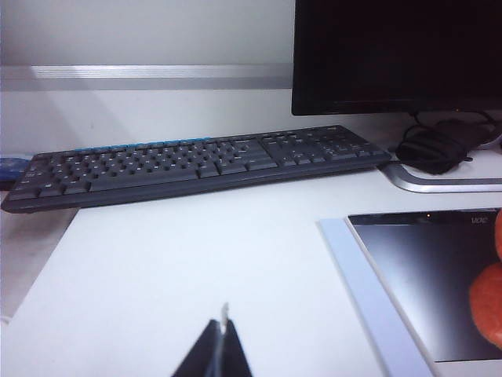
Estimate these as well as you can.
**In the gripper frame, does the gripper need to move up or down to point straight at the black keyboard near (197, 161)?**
down

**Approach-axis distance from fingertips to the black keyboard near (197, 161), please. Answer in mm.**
324mm

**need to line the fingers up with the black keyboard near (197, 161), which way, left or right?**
left

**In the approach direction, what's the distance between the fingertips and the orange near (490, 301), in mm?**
124mm

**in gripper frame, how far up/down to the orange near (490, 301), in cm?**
11.7cm down

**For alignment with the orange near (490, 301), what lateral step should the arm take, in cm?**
17.7cm to the right

